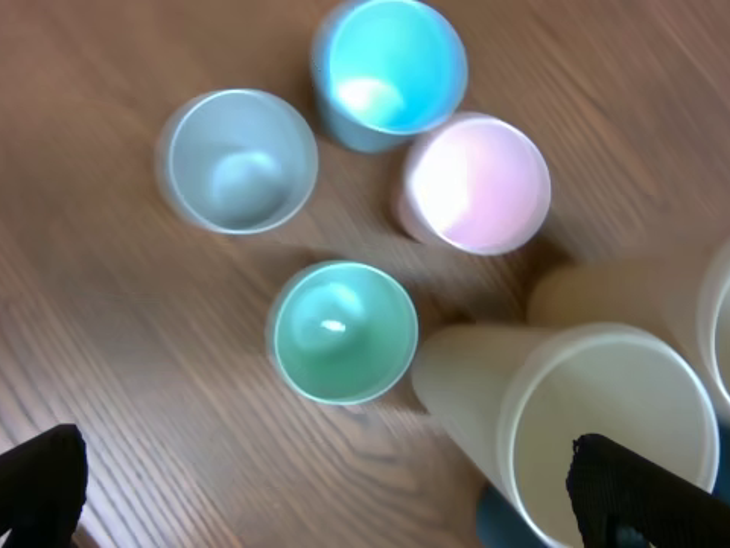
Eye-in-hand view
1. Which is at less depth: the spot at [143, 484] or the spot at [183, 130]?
spot at [183, 130]
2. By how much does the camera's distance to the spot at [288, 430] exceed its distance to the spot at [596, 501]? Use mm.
250
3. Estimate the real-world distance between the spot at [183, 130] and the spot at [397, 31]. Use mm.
136
